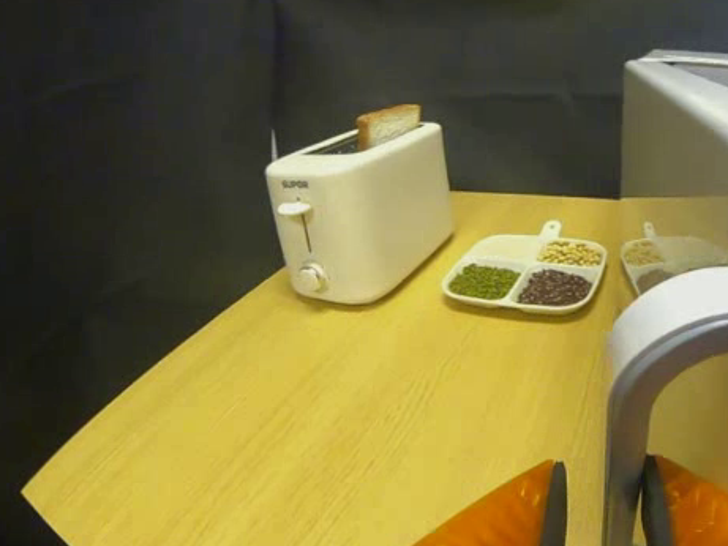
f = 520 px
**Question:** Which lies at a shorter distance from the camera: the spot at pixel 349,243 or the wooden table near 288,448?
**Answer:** The wooden table near 288,448 sits closer.

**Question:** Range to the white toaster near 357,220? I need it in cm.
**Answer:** Roughly 48.6cm from the viewpoint.

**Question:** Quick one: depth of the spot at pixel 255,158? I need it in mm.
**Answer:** Somewhere near 923mm.

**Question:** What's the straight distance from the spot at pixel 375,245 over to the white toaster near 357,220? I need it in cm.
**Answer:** That's roughly 3.6cm.

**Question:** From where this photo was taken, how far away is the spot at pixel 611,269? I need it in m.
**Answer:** Looks like 0.487m.

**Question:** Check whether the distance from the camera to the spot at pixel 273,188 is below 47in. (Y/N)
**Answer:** Y

